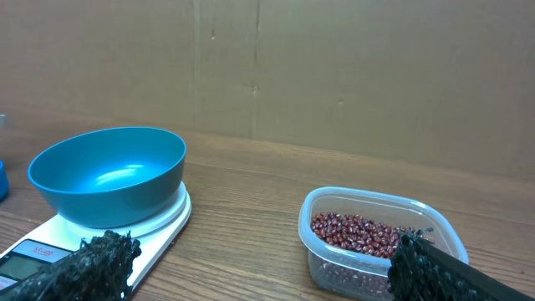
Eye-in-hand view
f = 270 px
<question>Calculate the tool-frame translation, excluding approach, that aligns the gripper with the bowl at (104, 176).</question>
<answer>Left 9.0 inches and down 4.8 inches</answer>
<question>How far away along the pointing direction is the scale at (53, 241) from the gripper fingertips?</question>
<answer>About 6.2 inches</answer>
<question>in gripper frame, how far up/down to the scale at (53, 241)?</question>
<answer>Down 5.8 inches</answer>
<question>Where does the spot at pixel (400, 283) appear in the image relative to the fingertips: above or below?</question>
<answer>Below</answer>
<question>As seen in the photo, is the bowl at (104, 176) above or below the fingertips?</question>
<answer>Above</answer>
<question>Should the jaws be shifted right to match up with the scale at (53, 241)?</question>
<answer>No</answer>
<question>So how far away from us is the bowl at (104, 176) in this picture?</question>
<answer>About 15.1 inches</answer>
